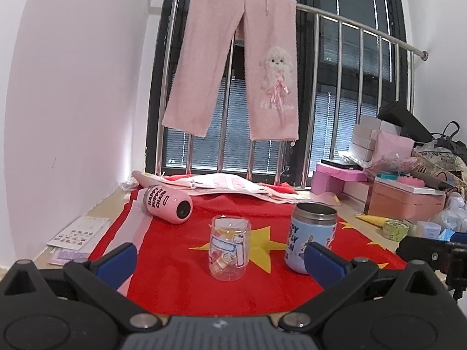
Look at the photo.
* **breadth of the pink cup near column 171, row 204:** 0.079 meters
